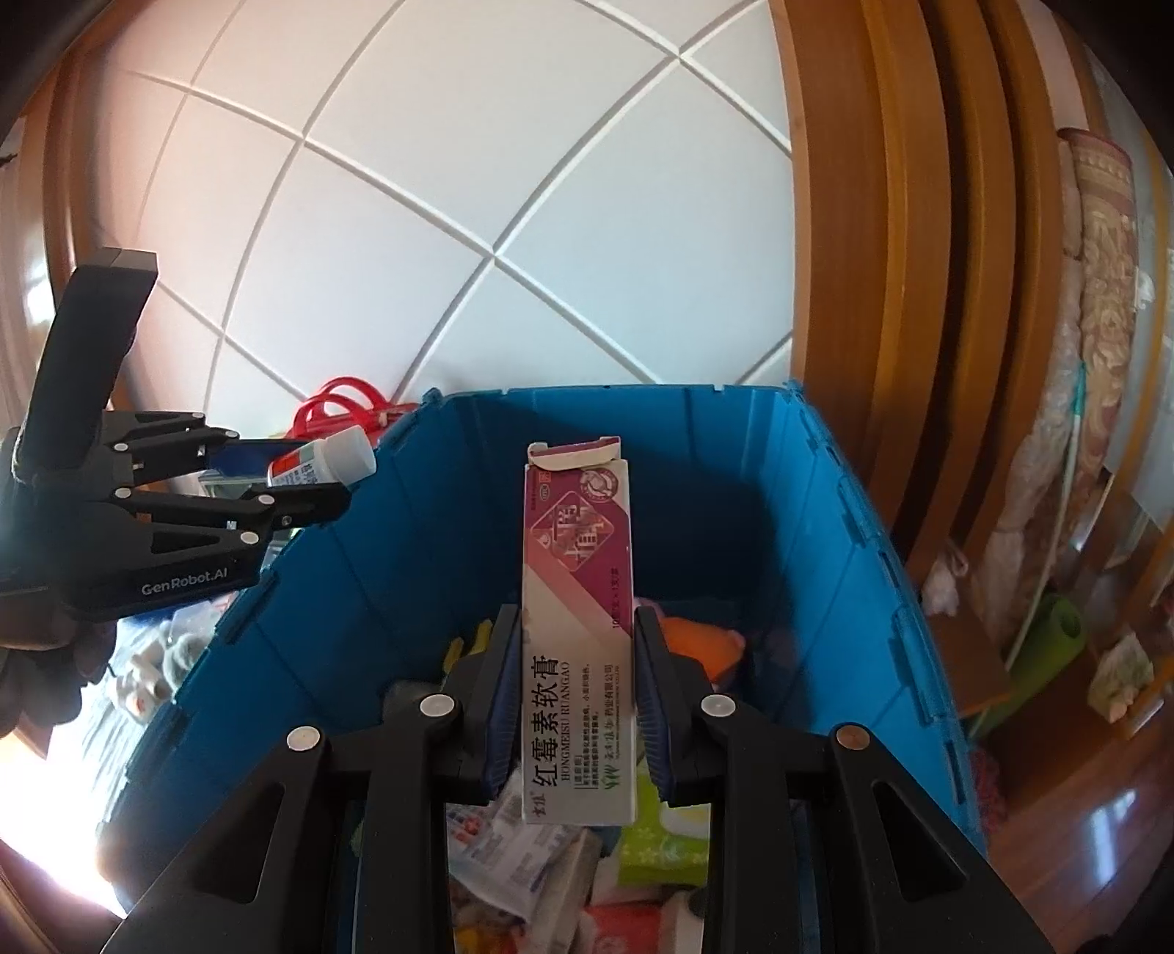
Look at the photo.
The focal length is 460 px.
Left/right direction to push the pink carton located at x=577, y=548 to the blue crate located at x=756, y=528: right.
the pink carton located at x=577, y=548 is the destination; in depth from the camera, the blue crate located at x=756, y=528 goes closer
